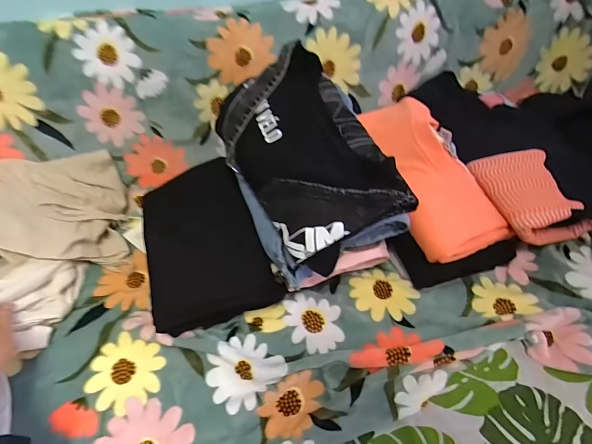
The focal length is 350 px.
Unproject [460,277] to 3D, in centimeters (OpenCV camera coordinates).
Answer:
(25.9, 8.9, 56.9)

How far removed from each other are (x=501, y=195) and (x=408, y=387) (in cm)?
31.4

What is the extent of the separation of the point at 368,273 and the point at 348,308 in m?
0.08

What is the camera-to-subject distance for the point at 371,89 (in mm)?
711

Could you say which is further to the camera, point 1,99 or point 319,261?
point 1,99

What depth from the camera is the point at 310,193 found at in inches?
16.28

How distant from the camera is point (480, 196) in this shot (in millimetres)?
545

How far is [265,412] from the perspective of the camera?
44.9 cm

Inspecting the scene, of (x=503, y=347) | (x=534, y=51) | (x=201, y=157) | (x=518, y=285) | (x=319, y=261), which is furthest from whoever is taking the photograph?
(x=534, y=51)

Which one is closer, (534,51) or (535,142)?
(535,142)

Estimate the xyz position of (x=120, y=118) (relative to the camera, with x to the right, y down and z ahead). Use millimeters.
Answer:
(-314, -184, 595)

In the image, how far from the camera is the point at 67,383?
418 mm

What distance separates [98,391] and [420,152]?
56.8cm

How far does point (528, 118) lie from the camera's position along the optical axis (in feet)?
2.34

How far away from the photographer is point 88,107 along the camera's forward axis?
1.872 ft

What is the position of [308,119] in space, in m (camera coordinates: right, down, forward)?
(0.015, -0.134, 0.456)

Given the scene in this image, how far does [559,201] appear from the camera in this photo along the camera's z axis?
51.8cm

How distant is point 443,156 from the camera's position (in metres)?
0.54

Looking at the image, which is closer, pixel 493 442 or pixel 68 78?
pixel 493 442

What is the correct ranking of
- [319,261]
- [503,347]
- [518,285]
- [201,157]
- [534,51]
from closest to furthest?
[319,261] → [503,347] → [518,285] → [201,157] → [534,51]

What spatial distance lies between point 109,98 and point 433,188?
0.55 m

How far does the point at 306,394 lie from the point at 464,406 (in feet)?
0.65

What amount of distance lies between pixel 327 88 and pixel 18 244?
50.9 cm
